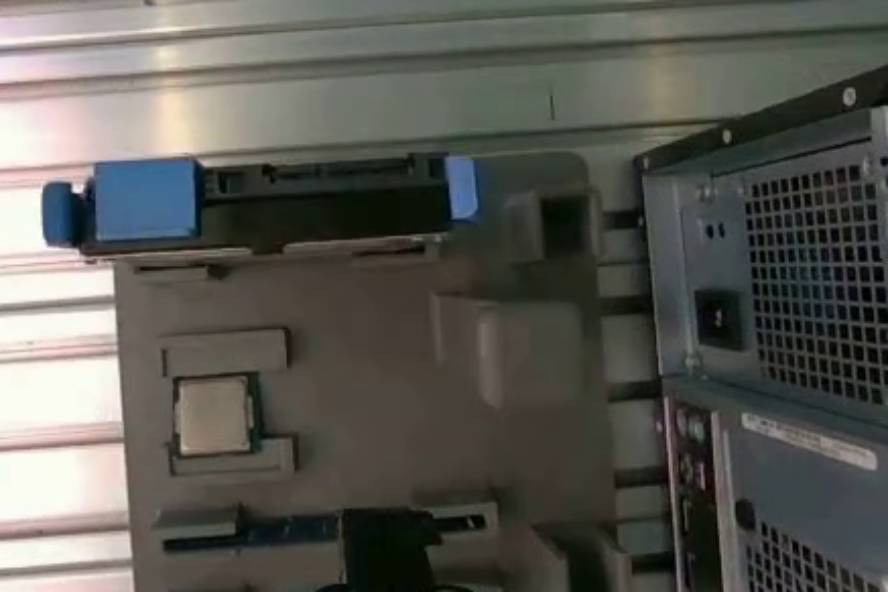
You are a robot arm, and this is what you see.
the small square silver processor chip, width
(Unit: cm) -> 3.3 cm
